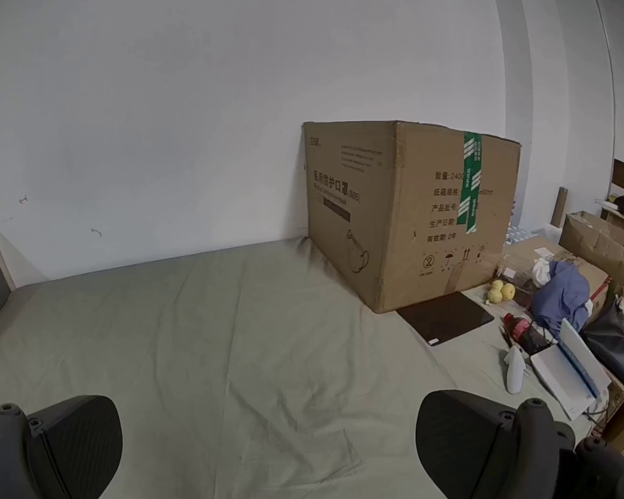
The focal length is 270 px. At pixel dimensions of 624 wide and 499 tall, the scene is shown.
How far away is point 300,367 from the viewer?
0.551 m

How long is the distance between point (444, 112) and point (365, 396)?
4.584 ft

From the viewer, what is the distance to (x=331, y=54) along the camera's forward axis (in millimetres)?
952

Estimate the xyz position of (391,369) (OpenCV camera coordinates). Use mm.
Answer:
(179, 256, 547)

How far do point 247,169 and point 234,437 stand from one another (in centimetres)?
92.6

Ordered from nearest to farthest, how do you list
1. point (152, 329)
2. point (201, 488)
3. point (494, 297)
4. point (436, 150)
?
point (201, 488) < point (436, 150) < point (152, 329) < point (494, 297)

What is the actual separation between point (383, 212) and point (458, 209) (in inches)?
8.85

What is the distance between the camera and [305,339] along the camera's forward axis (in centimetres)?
63.3

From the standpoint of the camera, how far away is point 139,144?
0.835 m

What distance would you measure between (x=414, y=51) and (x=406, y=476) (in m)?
1.540

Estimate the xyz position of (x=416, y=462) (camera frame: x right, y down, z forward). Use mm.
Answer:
(192, 351, 351)

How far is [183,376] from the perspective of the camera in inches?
19.62

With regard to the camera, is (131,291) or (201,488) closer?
(201,488)

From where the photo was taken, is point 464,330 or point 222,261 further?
point 222,261

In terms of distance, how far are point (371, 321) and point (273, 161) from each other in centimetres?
72.4

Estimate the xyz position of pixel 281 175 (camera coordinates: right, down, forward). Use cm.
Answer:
(-12.1, -30.7, 109.5)

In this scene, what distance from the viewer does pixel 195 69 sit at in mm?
805

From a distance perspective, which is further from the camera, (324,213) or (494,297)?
(324,213)

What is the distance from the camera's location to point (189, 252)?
1077 millimetres

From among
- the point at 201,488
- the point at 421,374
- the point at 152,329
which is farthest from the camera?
the point at 152,329

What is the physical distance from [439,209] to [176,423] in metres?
0.754

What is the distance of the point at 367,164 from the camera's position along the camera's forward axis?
671 millimetres

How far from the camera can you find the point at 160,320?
66.5 cm
